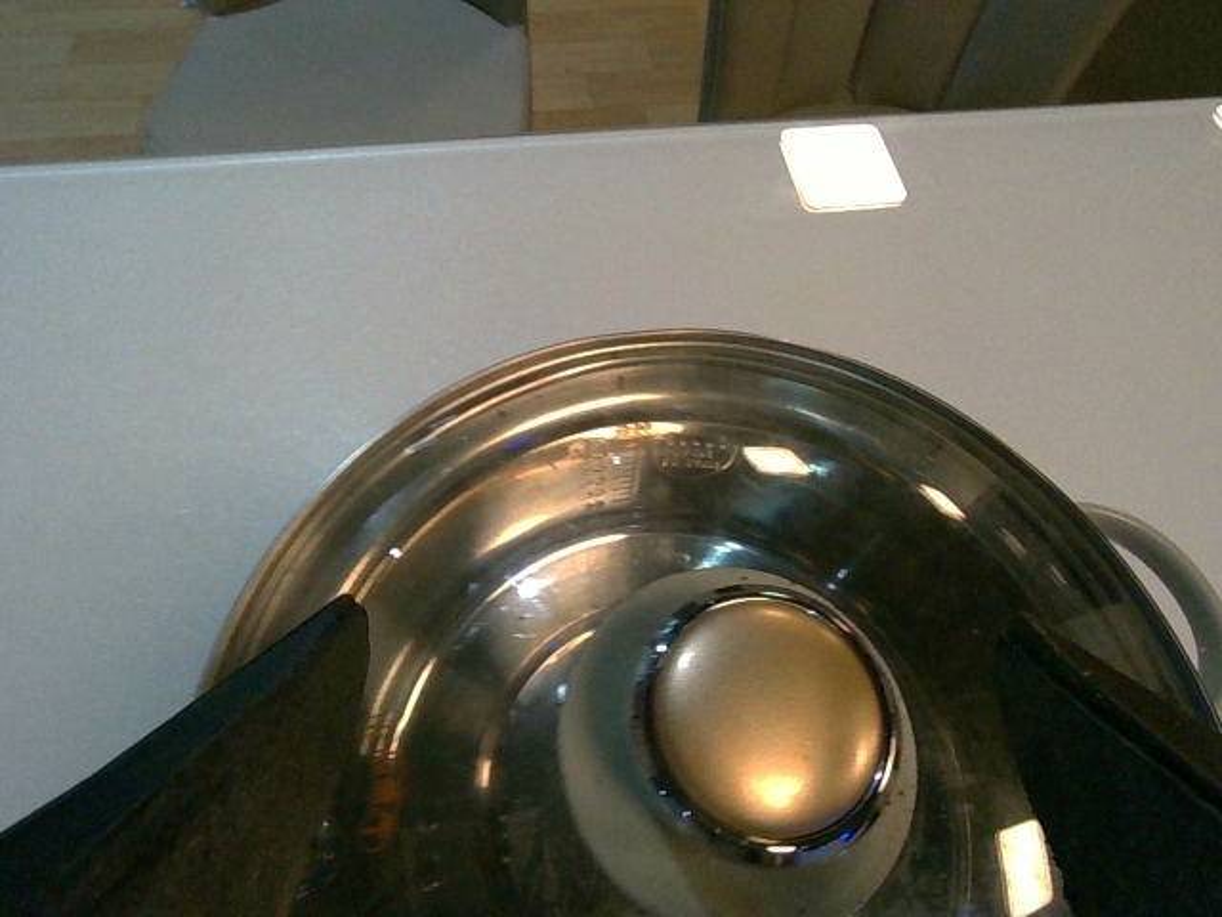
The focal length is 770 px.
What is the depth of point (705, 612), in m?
0.14
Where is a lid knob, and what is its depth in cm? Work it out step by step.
Pixel: (768, 717)
Endpoints: (682, 632), (856, 806)
Apparent span = √((856 − 682)² + (806 − 632)²) = 246 px
Physical span ≈ 3.9 cm
Depth = focal length × physical span ÷ apparent span = 770 × 3.9 ÷ 246 = 12.2 cm
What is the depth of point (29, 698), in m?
0.31
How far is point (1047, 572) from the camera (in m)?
0.22
